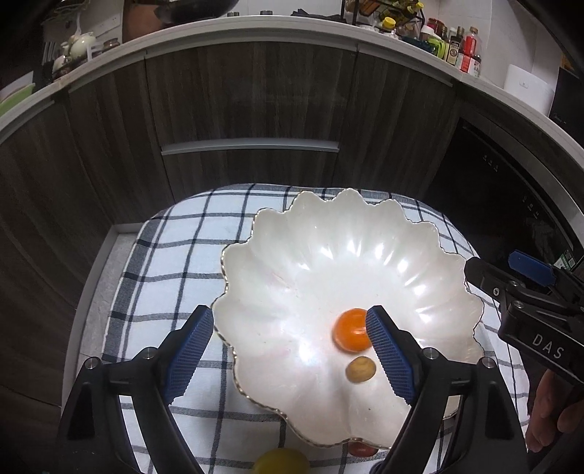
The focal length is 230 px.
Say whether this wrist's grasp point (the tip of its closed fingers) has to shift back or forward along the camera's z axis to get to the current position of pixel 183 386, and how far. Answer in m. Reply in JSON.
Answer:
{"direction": "back", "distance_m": 0.062}

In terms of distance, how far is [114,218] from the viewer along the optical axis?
78.5cm

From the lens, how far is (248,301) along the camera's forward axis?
0.695 feet

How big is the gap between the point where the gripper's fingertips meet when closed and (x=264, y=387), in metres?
0.076

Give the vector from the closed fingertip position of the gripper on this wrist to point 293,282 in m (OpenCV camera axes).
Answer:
(0.006, 0.004, 0.126)

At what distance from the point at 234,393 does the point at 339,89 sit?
2.292 ft

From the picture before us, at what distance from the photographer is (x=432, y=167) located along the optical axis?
691 mm

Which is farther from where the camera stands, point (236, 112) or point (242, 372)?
point (236, 112)

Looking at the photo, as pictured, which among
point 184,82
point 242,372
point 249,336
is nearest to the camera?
point 242,372

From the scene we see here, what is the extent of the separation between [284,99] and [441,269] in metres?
0.570

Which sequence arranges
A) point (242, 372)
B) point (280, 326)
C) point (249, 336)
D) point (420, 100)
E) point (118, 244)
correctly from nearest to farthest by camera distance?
point (242, 372)
point (249, 336)
point (280, 326)
point (420, 100)
point (118, 244)

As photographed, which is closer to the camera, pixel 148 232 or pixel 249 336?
pixel 249 336

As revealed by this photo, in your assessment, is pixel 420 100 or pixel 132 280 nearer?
pixel 132 280

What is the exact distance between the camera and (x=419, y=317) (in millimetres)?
232

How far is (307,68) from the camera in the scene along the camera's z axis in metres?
0.454

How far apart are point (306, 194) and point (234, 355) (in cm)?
19.4

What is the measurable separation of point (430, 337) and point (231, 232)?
291 mm

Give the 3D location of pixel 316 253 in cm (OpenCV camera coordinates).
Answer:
(3.5, 0.7, 27.9)

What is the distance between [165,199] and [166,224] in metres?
0.557

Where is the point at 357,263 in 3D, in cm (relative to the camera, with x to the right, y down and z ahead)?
(9.0, 2.0, 28.2)

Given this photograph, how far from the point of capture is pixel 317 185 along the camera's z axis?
771 millimetres

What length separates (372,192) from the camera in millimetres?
383

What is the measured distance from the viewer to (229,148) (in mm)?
632

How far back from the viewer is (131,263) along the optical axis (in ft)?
0.810

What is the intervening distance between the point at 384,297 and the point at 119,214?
1.029m

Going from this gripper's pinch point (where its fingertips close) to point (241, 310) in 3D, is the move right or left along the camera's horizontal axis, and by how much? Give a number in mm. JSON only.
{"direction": "left", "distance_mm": 43}

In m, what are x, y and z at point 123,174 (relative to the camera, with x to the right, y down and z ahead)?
(-0.613, -0.276, 0.629)
